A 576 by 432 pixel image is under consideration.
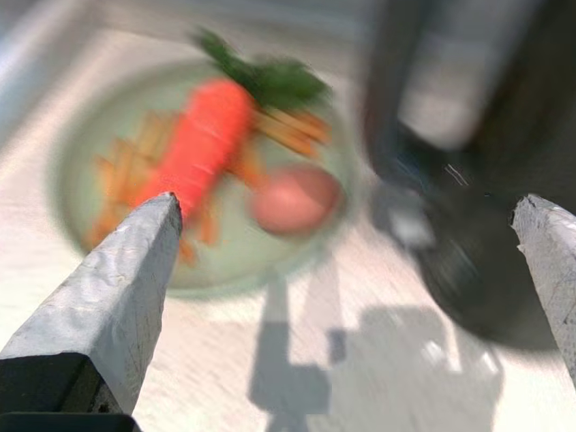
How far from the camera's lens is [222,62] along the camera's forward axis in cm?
33.6

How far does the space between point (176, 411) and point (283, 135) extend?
203mm

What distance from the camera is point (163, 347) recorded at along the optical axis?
256mm

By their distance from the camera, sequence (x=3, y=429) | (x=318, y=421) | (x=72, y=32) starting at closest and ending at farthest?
(x=3, y=429), (x=318, y=421), (x=72, y=32)

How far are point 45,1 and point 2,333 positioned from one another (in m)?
0.259

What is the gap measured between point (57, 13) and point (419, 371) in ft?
1.248

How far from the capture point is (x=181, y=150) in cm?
28.4

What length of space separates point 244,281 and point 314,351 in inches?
2.33

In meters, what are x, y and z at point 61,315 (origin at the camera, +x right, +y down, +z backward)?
(-0.040, 0.018, -0.079)

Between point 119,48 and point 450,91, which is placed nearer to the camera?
point 450,91

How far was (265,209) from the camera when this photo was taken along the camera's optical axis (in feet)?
0.886

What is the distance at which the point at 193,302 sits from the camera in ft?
0.889

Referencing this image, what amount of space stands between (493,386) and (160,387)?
0.187 m

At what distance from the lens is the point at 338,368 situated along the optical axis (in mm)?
247

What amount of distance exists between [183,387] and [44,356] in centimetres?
18.7

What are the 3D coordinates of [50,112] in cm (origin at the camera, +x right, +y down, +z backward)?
(-18.9, -8.3, -36.4)

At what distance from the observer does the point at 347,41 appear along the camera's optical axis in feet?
1.194

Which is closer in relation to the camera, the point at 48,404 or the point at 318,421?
the point at 48,404

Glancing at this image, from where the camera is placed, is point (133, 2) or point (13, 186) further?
point (133, 2)

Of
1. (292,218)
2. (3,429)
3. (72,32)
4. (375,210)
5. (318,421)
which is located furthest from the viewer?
(72,32)

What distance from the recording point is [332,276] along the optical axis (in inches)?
10.97

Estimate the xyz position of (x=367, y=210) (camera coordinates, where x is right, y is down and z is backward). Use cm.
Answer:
(5.5, -0.3, -30.6)

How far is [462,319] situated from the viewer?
25.4 centimetres
